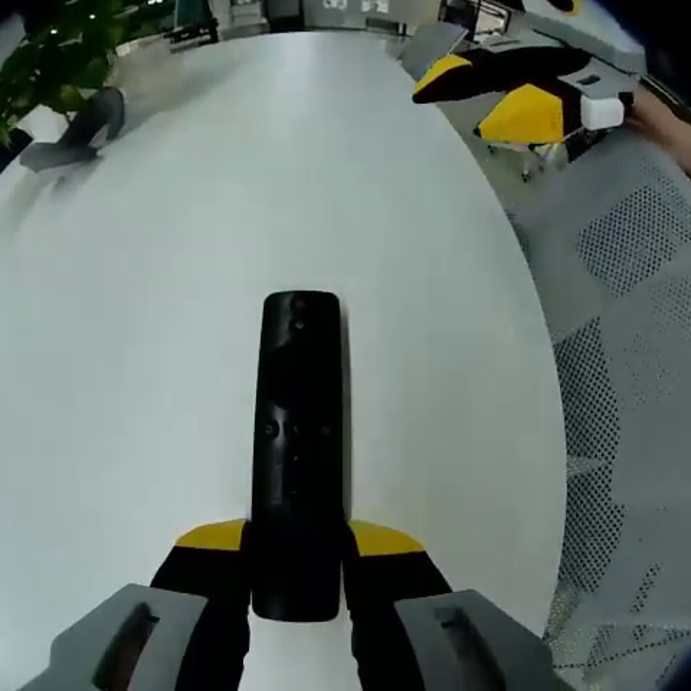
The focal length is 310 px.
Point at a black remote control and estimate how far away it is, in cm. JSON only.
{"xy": [298, 518], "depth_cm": 10.8}
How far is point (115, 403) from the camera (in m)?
0.150
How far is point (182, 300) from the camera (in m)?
0.168
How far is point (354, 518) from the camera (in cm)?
12.7
